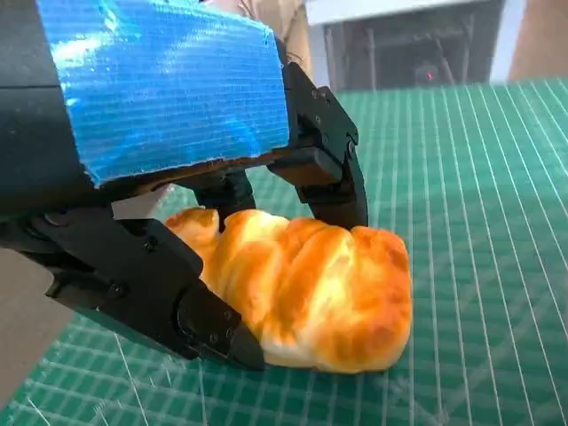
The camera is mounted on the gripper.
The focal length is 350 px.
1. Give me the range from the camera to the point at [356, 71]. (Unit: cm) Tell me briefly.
About 112.0 centimeters.
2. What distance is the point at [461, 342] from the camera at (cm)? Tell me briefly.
Somewhere near 13.9 centimeters.
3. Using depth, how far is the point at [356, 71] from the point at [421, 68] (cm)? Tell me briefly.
Straight line: 20.4 centimeters.
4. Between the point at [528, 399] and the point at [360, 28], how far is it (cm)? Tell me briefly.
Around 108.8 centimeters, point to point.
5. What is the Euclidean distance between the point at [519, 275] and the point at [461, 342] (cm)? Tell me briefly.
Approximately 4.6 centimeters.
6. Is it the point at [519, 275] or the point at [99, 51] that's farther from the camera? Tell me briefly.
the point at [519, 275]
